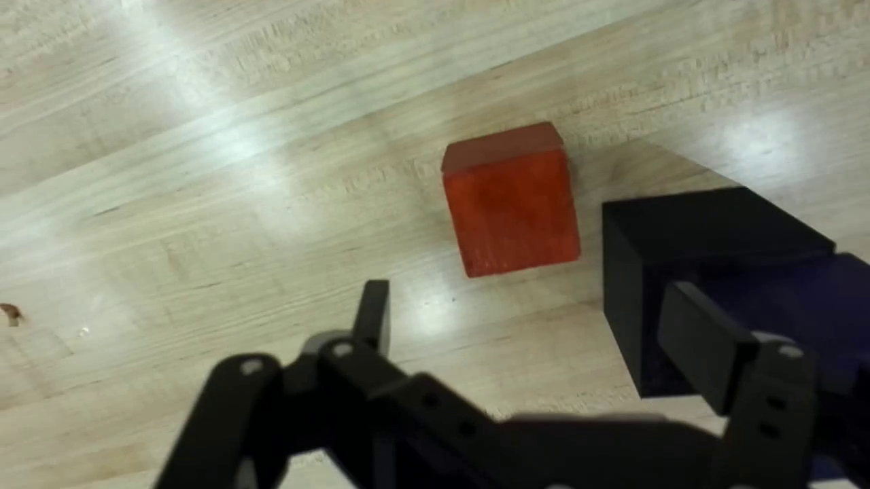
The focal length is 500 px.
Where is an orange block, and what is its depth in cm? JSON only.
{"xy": [506, 177], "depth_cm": 19.2}
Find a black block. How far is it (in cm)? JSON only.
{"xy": [693, 236], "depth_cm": 19.6}
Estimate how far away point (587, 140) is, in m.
0.234
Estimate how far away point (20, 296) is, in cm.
30.4
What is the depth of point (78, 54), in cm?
23.9
